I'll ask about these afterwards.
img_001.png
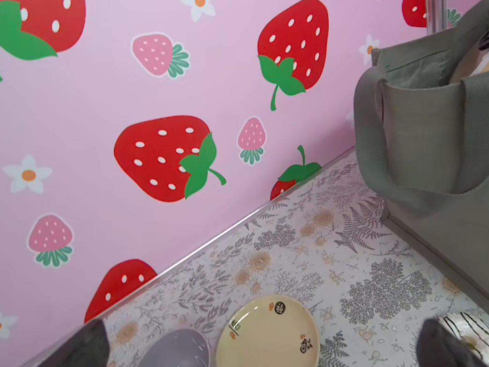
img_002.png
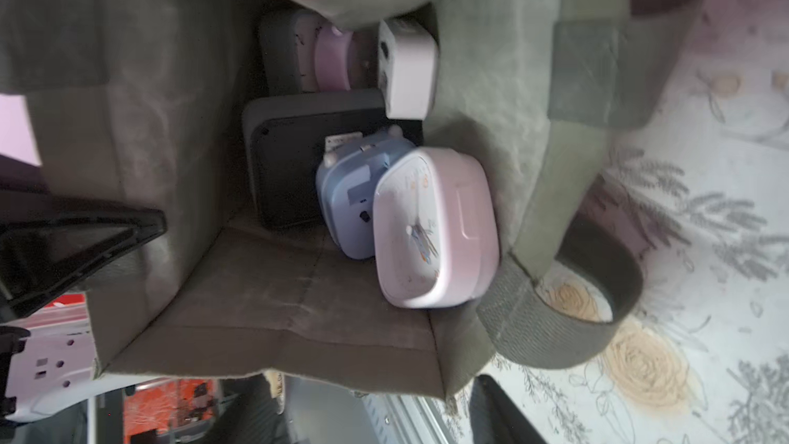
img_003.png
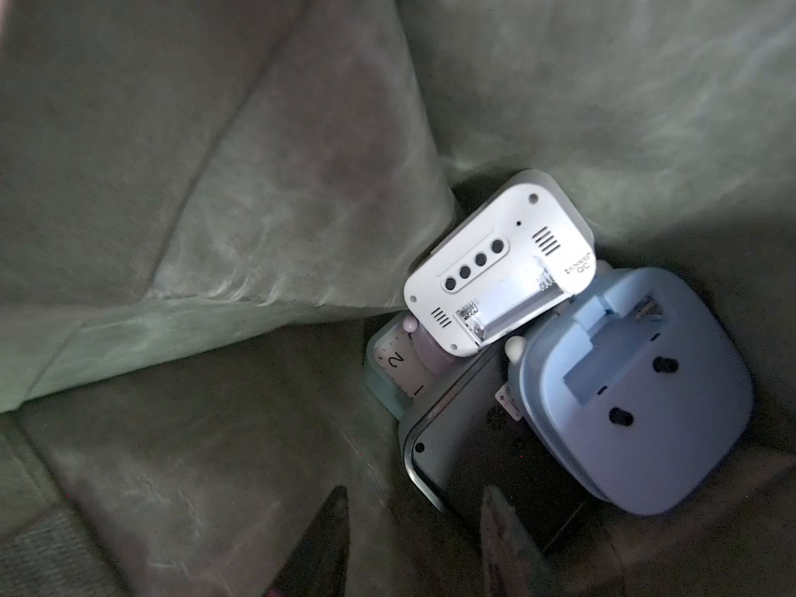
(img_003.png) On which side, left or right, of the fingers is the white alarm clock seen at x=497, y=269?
right

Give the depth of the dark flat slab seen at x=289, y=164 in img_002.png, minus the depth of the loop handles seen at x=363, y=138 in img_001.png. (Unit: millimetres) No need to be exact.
-111 millimetres

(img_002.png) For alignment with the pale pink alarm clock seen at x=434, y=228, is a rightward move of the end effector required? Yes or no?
yes

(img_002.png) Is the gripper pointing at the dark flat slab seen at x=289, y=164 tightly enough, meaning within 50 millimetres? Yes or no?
no

